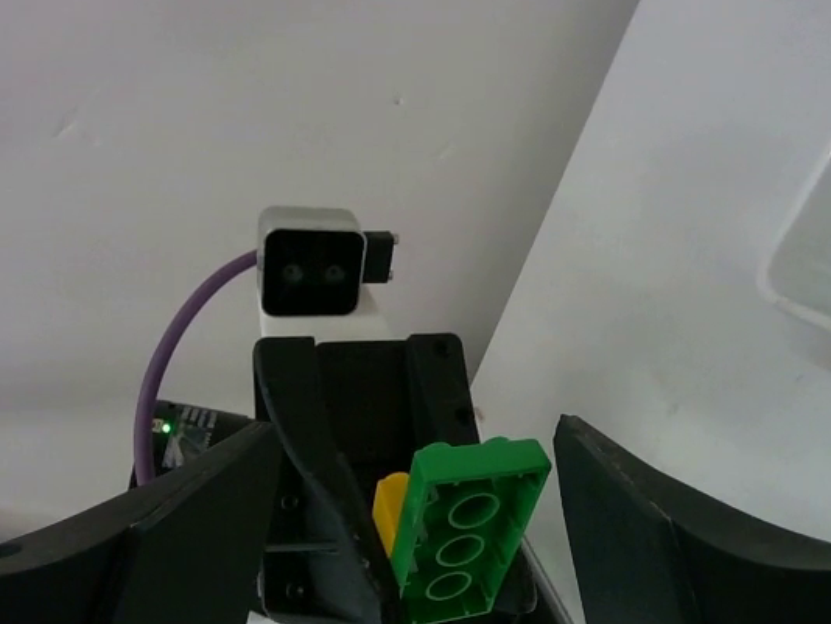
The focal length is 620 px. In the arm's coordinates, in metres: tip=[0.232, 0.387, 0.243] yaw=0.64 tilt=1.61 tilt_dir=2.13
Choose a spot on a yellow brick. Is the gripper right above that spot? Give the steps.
Yellow brick: pixel (388, 509)
Spot straight below the gripper: right of the picture
Offset right in the picture: about -0.029 m
Offset up in the picture: about -0.004 m
Picture right, in the arm's axes = (cos(yaw), sin(yaw)) = (cos(0.64), sin(0.64)) = (0.802, 0.597)
Picture up, in the arm's axes = (-sin(yaw), cos(yaw)) = (-0.597, 0.802)
Move = offset right * picture right + offset up * picture up = -0.029 * (0.802, 0.597) + (-0.004) * (-0.597, 0.802) = (-0.021, -0.021) m
Target = tip + move = (0.232, 0.387) + (-0.021, -0.021) = (0.211, 0.366) m
Distance to move = sqrt((-0.021)^2 + (-0.021)^2) = 0.030 m
Lined up (within 0.02 m)? 0.030 >= 0.02, so no
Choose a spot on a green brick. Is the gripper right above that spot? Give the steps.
Green brick: pixel (467, 531)
Spot straight below the gripper: right of the picture
Offset right in the picture: about -0.013 m
Offset up in the picture: about -0.015 m
Picture right, in the arm's axes = (cos(yaw), sin(yaw)) = (cos(0.64), sin(0.64)) = (0.802, 0.597)
Picture up, in the arm's axes = (-sin(yaw), cos(yaw)) = (-0.597, 0.802)
Move = offset right * picture right + offset up * picture up = -0.013 * (0.802, 0.597) + (-0.015) * (-0.597, 0.802) = (-0.001, -0.020) m
Target = tip + move = (0.232, 0.387) + (-0.001, -0.020) = (0.231, 0.367) m
Distance to move = sqrt((-0.001)^2 + (-0.020)^2) = 0.02002 m
Lined up (within 0.02 m)? 0.02002 >= 0.02, so no
